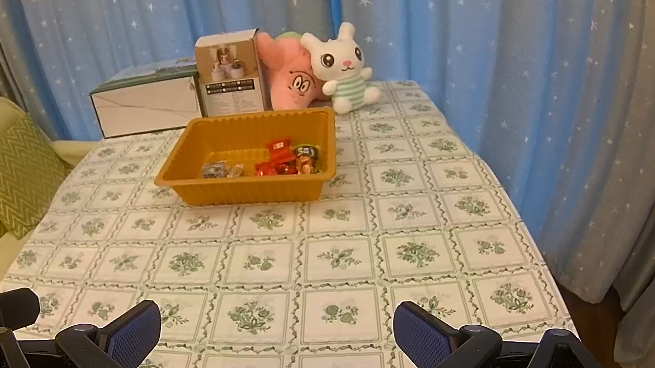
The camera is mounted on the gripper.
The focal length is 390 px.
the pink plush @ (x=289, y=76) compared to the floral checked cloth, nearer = The floral checked cloth.
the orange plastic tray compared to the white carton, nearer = The orange plastic tray.
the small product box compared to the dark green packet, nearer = The dark green packet.
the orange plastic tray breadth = 27.5cm.
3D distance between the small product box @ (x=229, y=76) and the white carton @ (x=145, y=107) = 21.1cm.
